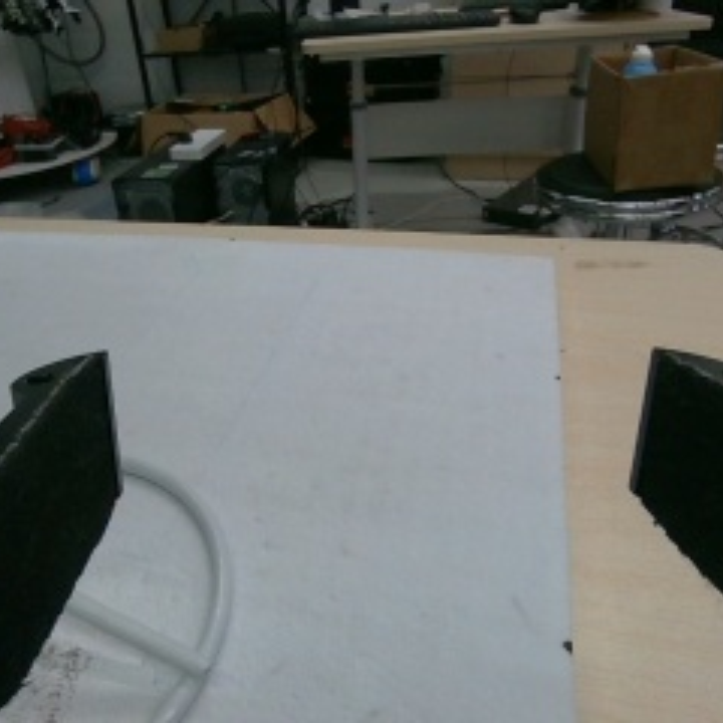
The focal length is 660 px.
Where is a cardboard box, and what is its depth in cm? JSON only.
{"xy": [655, 112], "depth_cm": 100.3}
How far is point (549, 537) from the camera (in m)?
0.198
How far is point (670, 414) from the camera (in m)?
0.099
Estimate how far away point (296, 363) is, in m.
0.290
